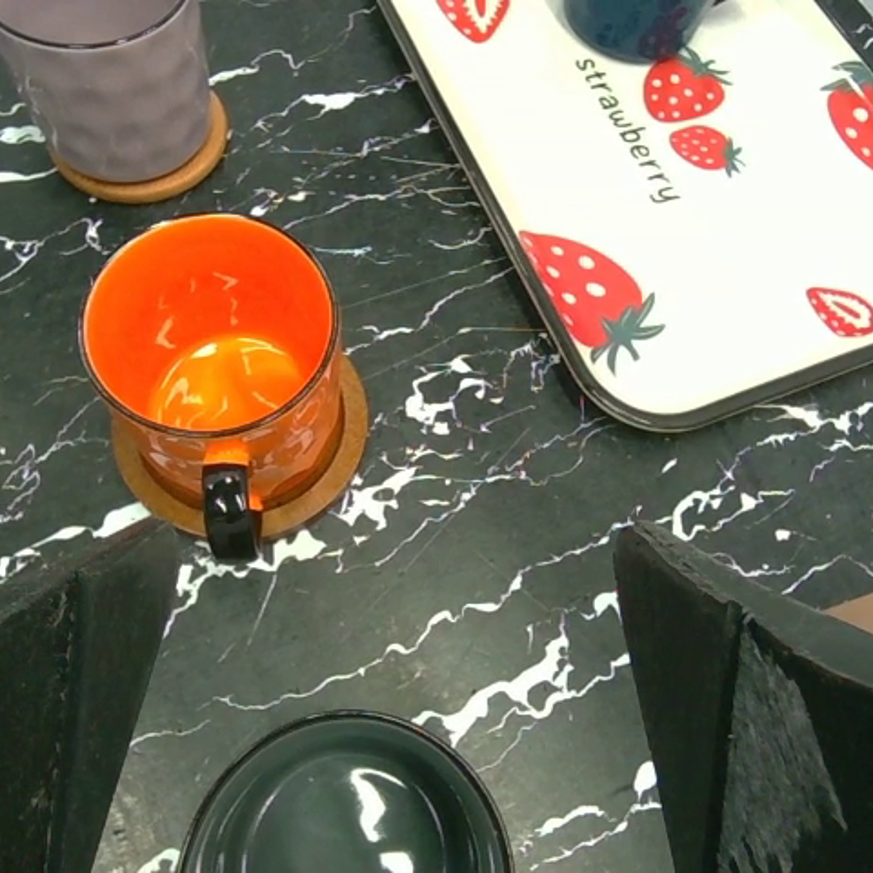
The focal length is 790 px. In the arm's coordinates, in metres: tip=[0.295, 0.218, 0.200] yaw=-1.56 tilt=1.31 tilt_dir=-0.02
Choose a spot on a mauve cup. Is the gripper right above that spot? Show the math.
Mauve cup: at (106, 55)
Where the gripper would land: (367, 683)
Error right in the image ~ -0.112 m
Error up in the image ~ 0.227 m
Image right, in the arm's axes = (cos(yaw), sin(yaw)) = (cos(-1.56), sin(-1.56)) = (0.011, -1.000)
Image up, in the arm's axes = (-sin(yaw), cos(yaw)) = (1.000, 0.011)
Move = error right * image right + error up * image up = -0.112 * (0.011, -1.000) + 0.227 * (1.000, 0.011) = (0.226, 0.114) m
Goal = tip + move = (0.295, 0.218) + (0.226, 0.114) = (0.521, 0.332) m
Distance to move = sqrt(0.226**2 + 0.114**2) = 0.253 m
Lined up (within 0.02 m)? 0.253 >= 0.02, so no
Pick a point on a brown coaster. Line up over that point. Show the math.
Brown coaster: at (122, 191)
Where the gripper would land: (367, 683)
Error right in the image ~ -0.125 m
Error up in the image ~ 0.229 m
Image right, in the arm's axes = (cos(yaw), sin(yaw)) = (cos(-1.56), sin(-1.56)) = (0.011, -1.000)
Image up, in the arm's axes = (-sin(yaw), cos(yaw)) = (1.000, 0.011)
Move = error right * image right + error up * image up = -0.125 * (0.011, -1.000) + 0.229 * (1.000, 0.011) = (0.228, 0.128) m
Goal = tip + move = (0.295, 0.218) + (0.228, 0.128) = (0.523, 0.346) m
Distance to move = sqrt(0.228**2 + 0.128**2) = 0.261 m
Lined up before moving (within 0.02 m)? 0.261 >= 0.02, so no
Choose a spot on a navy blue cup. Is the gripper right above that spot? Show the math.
Navy blue cup: at (632, 40)
Where the gripper would land: (367, 683)
Error right in the image ~ 0.145 m
Error up in the image ~ 0.354 m
Image right, in the arm's axes = (cos(yaw), sin(yaw)) = (cos(-1.56), sin(-1.56)) = (0.011, -1.000)
Image up, in the arm's axes = (-sin(yaw), cos(yaw)) = (1.000, 0.011)
Move = error right * image right + error up * image up = 0.145 * (0.011, -1.000) + 0.354 * (1.000, 0.011) = (0.356, -0.141) m
Goal = tip + move = (0.295, 0.218) + (0.356, -0.141) = (0.651, 0.077) m
Distance to move = sqrt(0.356**2 + (-0.141)**2) = 0.383 m
Lined up (within 0.02 m)? 0.383 >= 0.02, so no
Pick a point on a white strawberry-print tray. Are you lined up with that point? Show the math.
White strawberry-print tray: at (755, 240)
Where the gripper would land: (367, 683)
Error right in the image ~ 0.201 m
Error up in the image ~ 0.226 m
Image right, in the arm's axes = (cos(yaw), sin(yaw)) = (cos(-1.56), sin(-1.56)) = (0.011, -1.000)
Image up, in the arm's axes = (-sin(yaw), cos(yaw)) = (1.000, 0.011)
Move = error right * image right + error up * image up = 0.201 * (0.011, -1.000) + 0.226 * (1.000, 0.011) = (0.228, -0.199) m
Goal = tip + move = (0.295, 0.218) + (0.228, -0.199) = (0.523, 0.019) m
Distance to move = sqrt(0.228**2 + (-0.199)**2) = 0.303 m
Lined up (within 0.02 m)? 0.303 >= 0.02, so no
